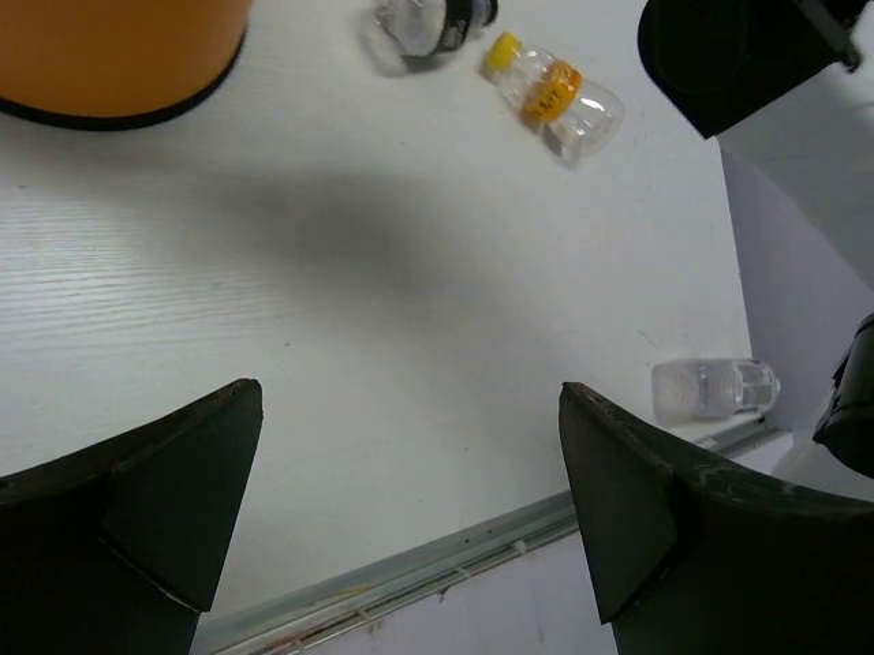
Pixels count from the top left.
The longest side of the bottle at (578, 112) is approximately 150 mm.
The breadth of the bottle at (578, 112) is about 67 mm.
